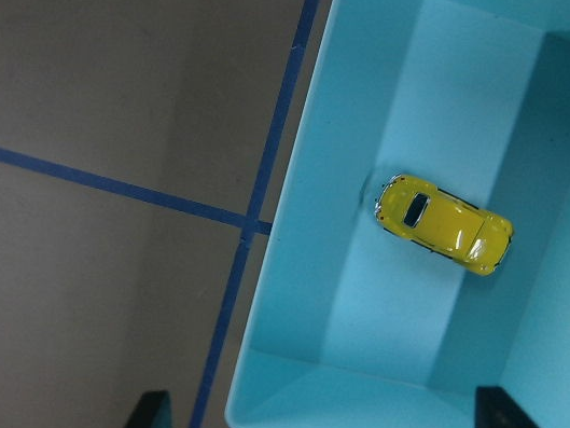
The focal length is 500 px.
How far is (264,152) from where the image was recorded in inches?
14.98

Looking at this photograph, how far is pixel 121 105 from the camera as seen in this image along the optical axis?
0.37 metres

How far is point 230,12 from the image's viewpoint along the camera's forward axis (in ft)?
1.18

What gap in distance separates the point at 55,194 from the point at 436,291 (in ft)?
1.01

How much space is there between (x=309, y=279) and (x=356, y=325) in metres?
0.06

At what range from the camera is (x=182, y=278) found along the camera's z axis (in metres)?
0.40

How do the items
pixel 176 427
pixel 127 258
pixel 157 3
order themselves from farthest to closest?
pixel 176 427 > pixel 127 258 > pixel 157 3

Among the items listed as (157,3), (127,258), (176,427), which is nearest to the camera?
(157,3)

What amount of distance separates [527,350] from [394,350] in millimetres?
104

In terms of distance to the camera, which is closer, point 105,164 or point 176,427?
point 105,164

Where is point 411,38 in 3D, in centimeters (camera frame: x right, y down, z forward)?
(9.3, -12.9, 37.0)

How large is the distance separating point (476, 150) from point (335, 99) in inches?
4.59

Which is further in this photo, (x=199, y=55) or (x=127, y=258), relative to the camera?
(x=127, y=258)

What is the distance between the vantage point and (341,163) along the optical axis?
15.11 inches

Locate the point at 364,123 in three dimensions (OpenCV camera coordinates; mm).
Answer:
(60, -68, 380)

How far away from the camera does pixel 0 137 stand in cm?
36.8

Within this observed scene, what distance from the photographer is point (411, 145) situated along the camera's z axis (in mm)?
384

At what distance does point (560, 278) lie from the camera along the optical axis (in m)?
0.39

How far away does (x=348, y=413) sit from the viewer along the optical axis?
13.99 inches

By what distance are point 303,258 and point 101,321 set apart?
0.553 feet

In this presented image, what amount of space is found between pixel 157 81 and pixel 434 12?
0.684ft

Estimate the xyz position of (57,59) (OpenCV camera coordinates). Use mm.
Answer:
(-163, -111, 360)
